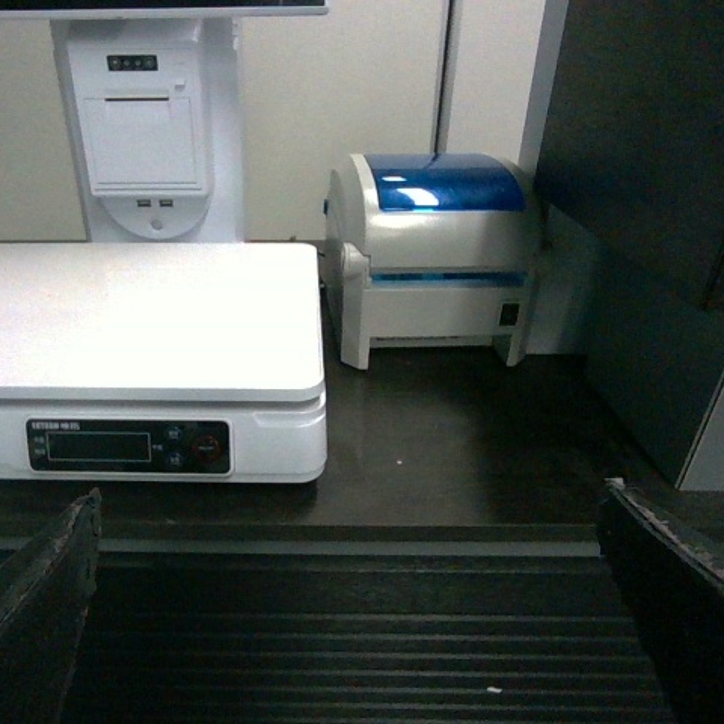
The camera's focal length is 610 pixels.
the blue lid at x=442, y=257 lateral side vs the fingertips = right
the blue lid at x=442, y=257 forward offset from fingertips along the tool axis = 0.420 m
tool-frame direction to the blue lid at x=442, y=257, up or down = down
